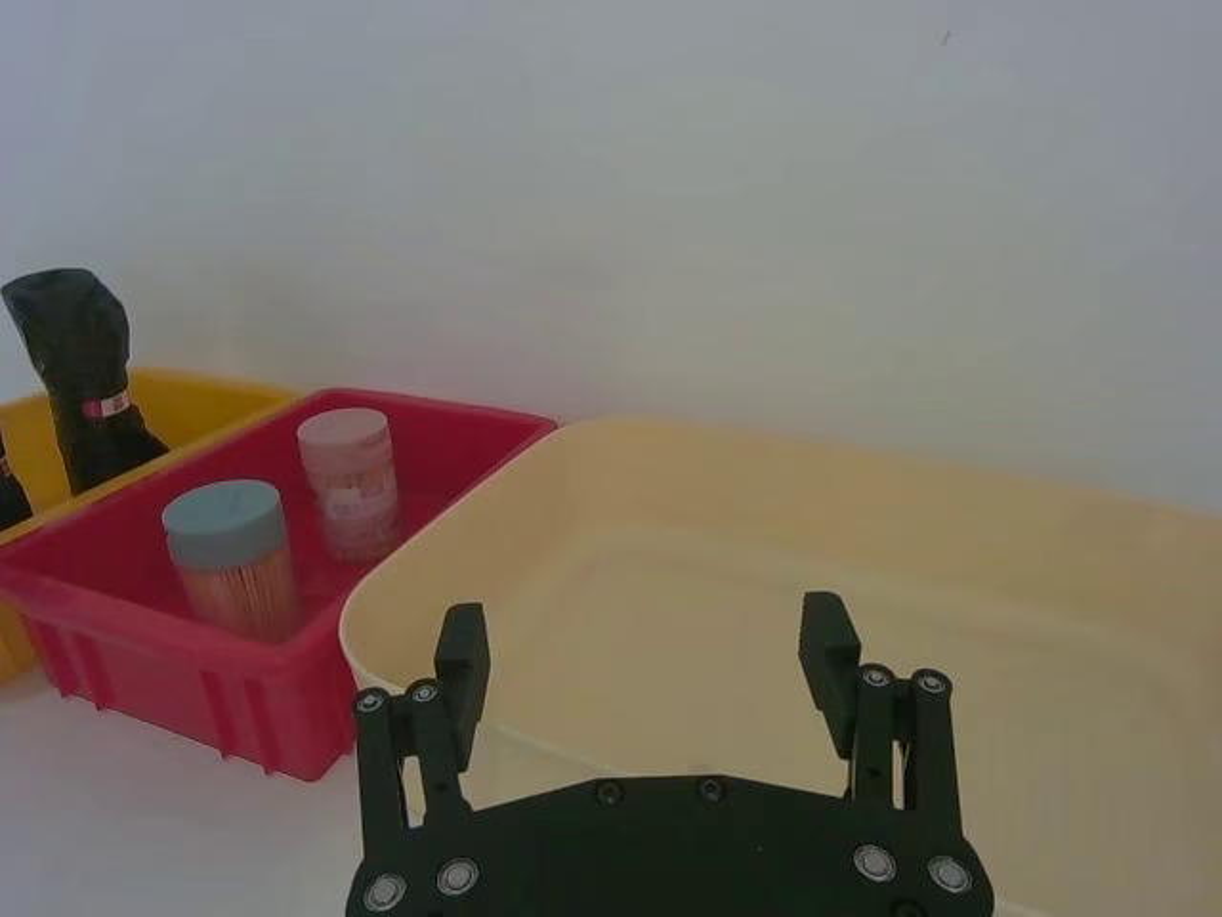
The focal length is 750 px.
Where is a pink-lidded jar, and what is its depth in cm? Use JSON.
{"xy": [346, 444], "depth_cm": 40.7}
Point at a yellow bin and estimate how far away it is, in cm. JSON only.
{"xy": [188, 409], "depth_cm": 53.6}
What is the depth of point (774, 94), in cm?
37.5
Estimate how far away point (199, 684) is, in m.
0.286
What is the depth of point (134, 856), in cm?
27.9
